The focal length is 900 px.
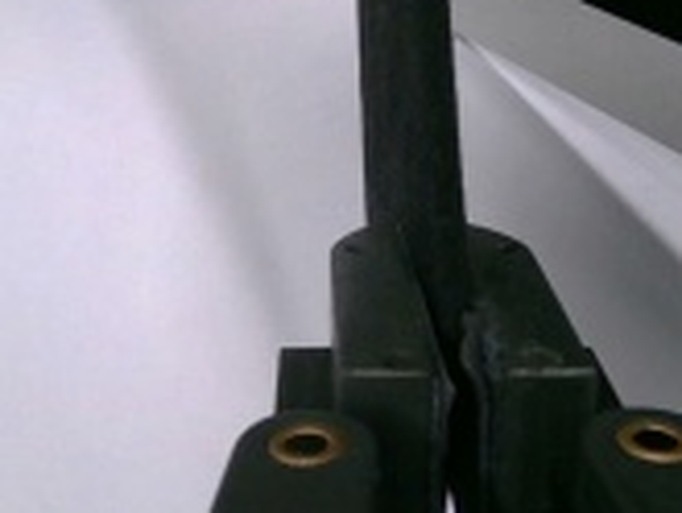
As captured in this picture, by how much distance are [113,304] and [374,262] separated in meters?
0.137

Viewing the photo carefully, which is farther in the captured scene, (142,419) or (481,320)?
(142,419)

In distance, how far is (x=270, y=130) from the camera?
229mm

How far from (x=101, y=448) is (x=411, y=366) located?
14.6cm

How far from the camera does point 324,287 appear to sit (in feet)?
0.681

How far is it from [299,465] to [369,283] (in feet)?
0.092

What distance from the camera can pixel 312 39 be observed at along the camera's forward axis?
0.237 metres

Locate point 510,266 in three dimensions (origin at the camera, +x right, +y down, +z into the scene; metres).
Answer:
(0.018, 0.001, 0.096)

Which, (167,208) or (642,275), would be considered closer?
(642,275)

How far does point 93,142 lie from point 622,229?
14.0 cm

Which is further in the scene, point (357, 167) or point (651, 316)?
point (357, 167)

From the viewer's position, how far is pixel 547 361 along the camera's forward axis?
0.077 meters

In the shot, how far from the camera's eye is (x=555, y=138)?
20.6cm

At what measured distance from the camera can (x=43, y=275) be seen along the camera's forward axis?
231 mm

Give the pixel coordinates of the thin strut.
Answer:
(411, 51)

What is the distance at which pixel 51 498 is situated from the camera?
0.674ft

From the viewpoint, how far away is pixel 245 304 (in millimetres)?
211

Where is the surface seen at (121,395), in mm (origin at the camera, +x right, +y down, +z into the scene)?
(-51, 32, 211)
